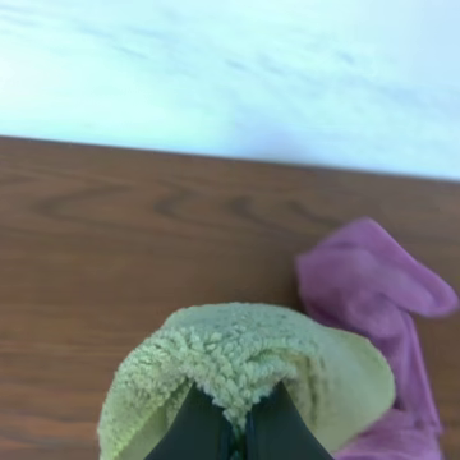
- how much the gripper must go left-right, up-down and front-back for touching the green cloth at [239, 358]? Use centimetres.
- 0.2 cm right, then 1.5 cm up, then 0.9 cm back
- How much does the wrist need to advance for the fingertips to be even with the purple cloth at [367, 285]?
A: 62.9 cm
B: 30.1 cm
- B
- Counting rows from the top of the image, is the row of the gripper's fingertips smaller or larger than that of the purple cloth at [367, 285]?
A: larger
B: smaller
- A
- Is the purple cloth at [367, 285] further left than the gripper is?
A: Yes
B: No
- B
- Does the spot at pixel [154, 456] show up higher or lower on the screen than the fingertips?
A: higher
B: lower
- B
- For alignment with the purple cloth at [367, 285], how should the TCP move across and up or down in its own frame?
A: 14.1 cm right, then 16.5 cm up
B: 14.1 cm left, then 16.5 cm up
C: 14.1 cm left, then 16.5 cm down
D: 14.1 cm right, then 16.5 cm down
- D
